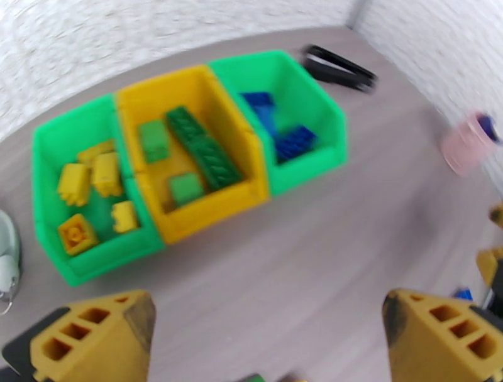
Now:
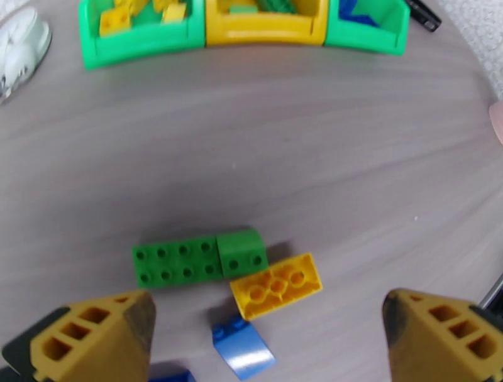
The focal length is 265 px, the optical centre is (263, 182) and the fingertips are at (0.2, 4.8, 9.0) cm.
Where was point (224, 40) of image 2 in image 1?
[180, 236]
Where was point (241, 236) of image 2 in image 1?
out of view
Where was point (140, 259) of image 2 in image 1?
out of view
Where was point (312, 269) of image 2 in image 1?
out of view
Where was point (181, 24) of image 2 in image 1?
[137, 237]
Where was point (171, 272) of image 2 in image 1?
out of view
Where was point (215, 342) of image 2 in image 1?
out of view
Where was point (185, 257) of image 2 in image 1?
out of view
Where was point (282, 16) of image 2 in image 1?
[226, 191]
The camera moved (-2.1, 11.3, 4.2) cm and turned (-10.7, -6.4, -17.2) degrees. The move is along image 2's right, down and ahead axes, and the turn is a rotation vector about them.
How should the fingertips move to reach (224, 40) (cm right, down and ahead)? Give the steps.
In image 1: (180, 236)
Lens distortion: too large to triangulate
Depth ≈ 21.2 cm
Right of the camera ≈ -3.6 cm
Down from the camera ≈ -12.9 cm
From the fingertips = (right, down, depth) - fingertips = (-3.6, -12.9, 21.2) - (0.2, 4.8, 9.0) = (-3.8, -17.7, 12.2) cm
Between the fingers? no
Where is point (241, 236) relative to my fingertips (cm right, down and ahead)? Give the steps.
In image 1: out of view, so can't triangulate
Depth ≈ 18.6 cm
Right of the camera = (x - centre x) × depth / focal length = (241 - 263) × 18.6 / 265 = -1.5 cm
Down from the camera = (y - centre y) × depth / focal length = (236 - 182) × 18.6 / 265 = 3.8 cm
From the fingertips = (right, down, depth) - fingertips = (-1.5, 3.8, 18.6) - (0.2, 4.8, 9.0) = (-1.7, -1.0, 9.6) cm
Between the fingers? no
